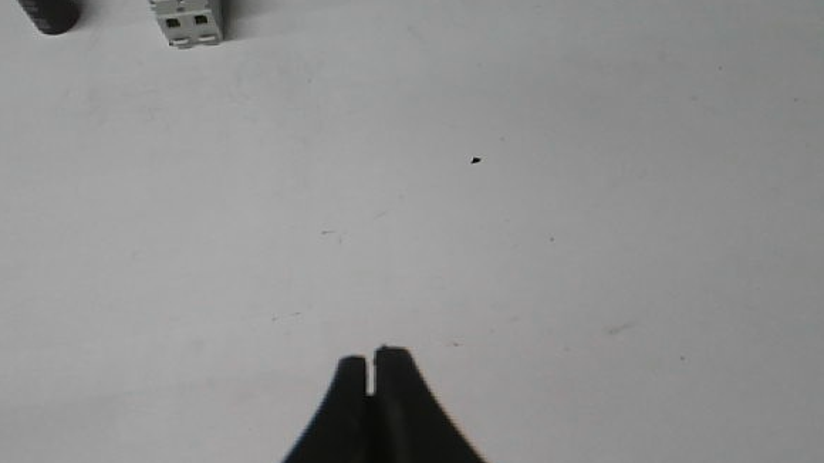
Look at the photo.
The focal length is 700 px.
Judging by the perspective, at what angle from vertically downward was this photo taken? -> 26 deg
